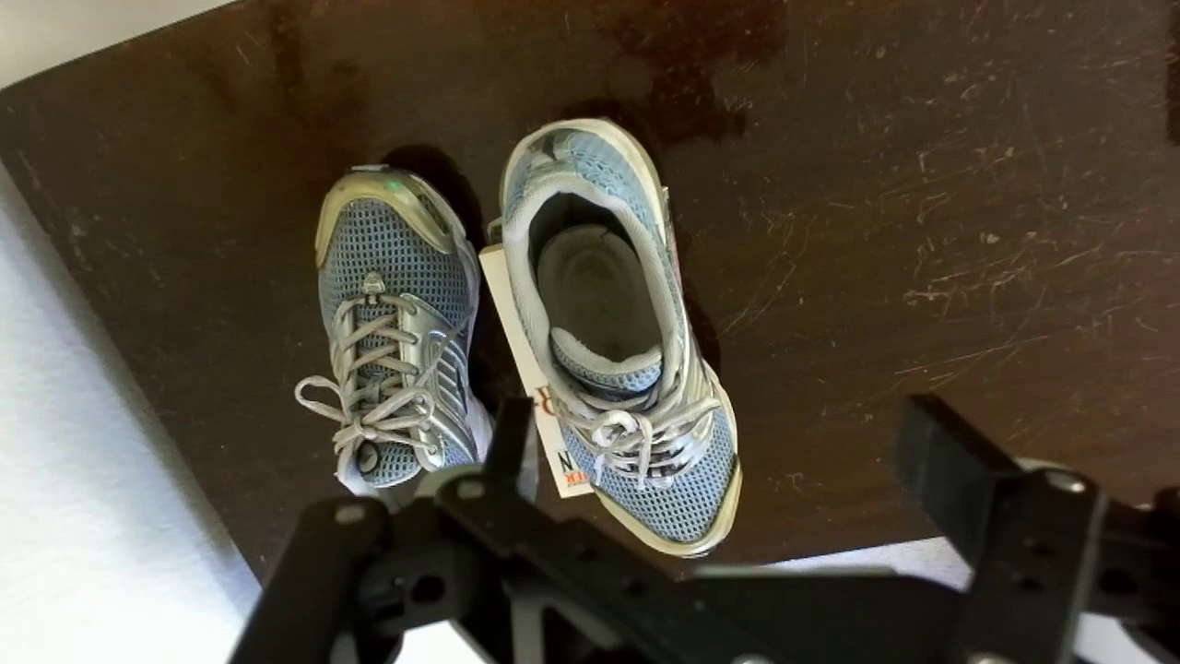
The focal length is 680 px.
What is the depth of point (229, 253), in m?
0.47
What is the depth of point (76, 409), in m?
0.53
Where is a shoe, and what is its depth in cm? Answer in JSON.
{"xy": [645, 411], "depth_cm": 32.1}
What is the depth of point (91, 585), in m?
0.54
